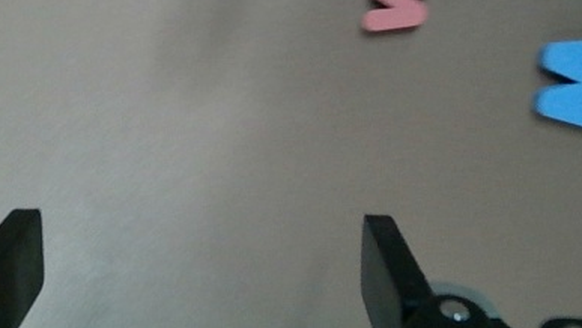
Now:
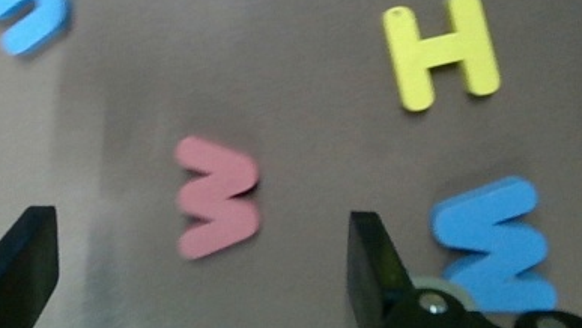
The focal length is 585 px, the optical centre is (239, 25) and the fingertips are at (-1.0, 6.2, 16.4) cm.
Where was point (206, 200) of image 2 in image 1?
out of view
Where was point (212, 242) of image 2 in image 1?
[388, 23]
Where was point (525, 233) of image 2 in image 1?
out of view
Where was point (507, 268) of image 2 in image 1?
out of view
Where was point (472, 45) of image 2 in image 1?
out of view
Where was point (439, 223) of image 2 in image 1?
[547, 54]
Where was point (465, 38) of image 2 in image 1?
out of view
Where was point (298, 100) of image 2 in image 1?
out of view
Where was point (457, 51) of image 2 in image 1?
out of view
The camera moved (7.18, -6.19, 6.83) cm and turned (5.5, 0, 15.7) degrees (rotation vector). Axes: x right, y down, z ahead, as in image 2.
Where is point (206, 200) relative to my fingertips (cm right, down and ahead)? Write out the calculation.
In image 1: out of view, so can't triangulate
Depth ≈ 17.6 cm
Right of the camera = (x - centre x) * depth / focal length = (206 - 239) * 17.6 / 585 = -1.0 cm
Down from the camera = (y - centre y) * depth / focal length = (200 - 25) * 17.6 / 585 = 5.3 cm
Offset = (right, down, depth) - fingertips = (-1.0, 5.3, 17.6) - (-1.0, 6.2, 16.4) = (0.0, -0.9, 1.2) cm
Is that point where the fingertips would close? maybe
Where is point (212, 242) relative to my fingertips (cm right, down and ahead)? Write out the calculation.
In image 1: (388, 23)
Lens distortion: small
Without the rotation = (388, 23) rotated by (-5.5, 0, -15.7) degrees = (390, 38)
Shift in y = 38 - 242 = -204 px
Pixels from centre = 38 - 25 = 13 px
Depth = (focal length * move down - pixels from centre * move ahead) / shift = (585 * (-6.19) - 13 * 6.83) / (-204) = (-3621.15 - 88.79) / (-204) = -3709.94 / (-204) = 18.2 cm
Right of the camera = (x - centre x) * depth / focal length = (212 - 239) * 18.2 / 585 = -0.8 cm
Down from the camera = (y - centre y) * depth / focal length = (242 - 25) * 18.2 / 585 = 6.8 cm
Offset = (right, down, depth) - fingertips = (-0.8, 6.8, 18.2) - (-1.0, 6.2, 16.4) = (0.2, 0.6, 1.8) cm
Is that point where the fingertips would close? no
